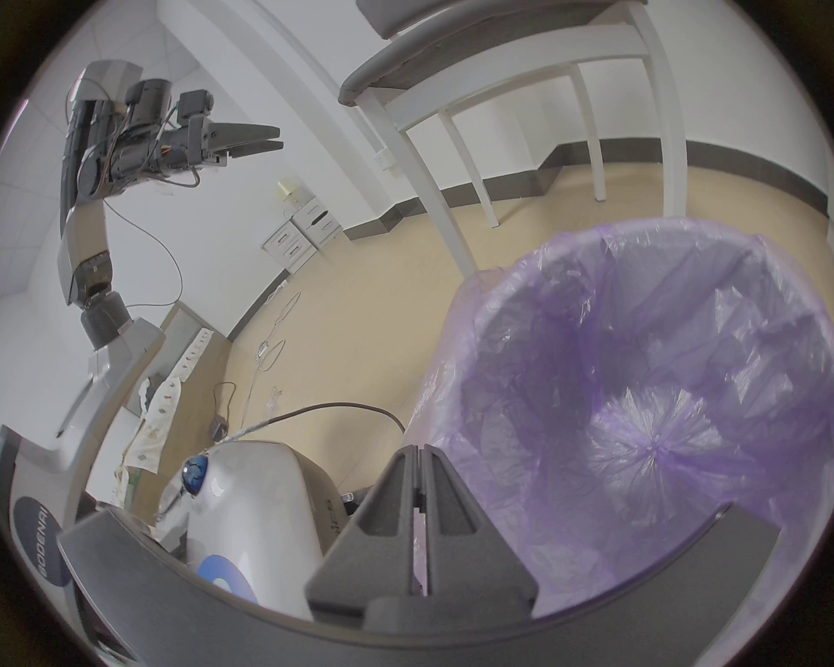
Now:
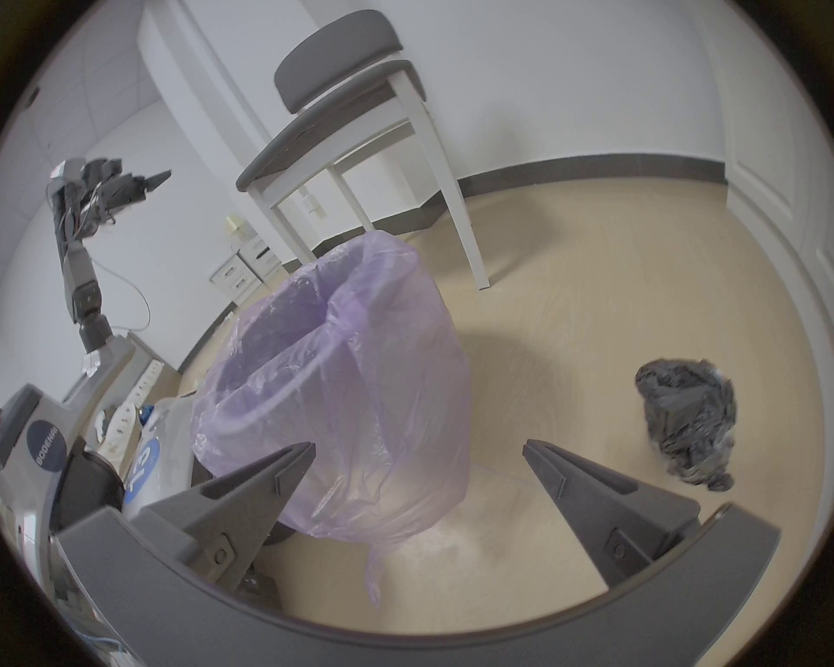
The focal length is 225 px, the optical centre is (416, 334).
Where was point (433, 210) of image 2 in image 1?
[545, 175]
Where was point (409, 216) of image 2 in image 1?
[521, 179]
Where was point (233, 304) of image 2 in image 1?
[286, 272]
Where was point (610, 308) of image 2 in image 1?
out of view
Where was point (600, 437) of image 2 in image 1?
out of view
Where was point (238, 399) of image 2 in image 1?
moved
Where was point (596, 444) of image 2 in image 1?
out of view
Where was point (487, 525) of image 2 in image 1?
out of view
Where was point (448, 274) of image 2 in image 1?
hidden
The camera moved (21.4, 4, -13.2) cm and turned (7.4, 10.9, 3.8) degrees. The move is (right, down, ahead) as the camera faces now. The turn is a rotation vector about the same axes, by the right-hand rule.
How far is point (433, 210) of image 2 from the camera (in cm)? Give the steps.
Same point in image 1: (545, 175)
Lens distortion: too large to triangulate
Depth by eye ≈ 86.6 cm
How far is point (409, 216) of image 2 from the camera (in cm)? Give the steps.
Same point in image 1: (521, 179)
Lens distortion: too large to triangulate
Depth by eye ≈ 85.4 cm
